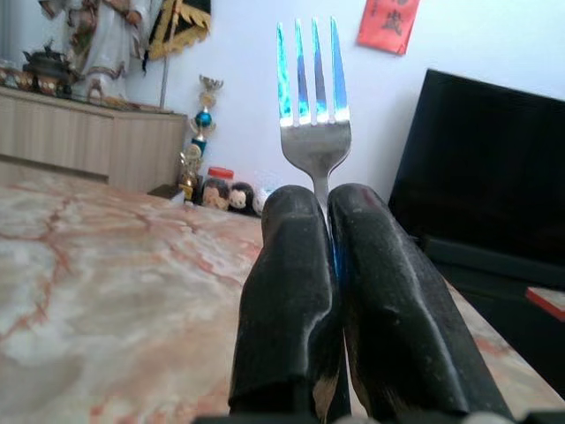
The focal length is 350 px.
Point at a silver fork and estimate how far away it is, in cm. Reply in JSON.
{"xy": [316, 146], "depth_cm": 11.5}
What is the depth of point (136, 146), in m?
1.032
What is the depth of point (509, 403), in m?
0.368
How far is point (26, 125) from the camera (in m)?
0.900
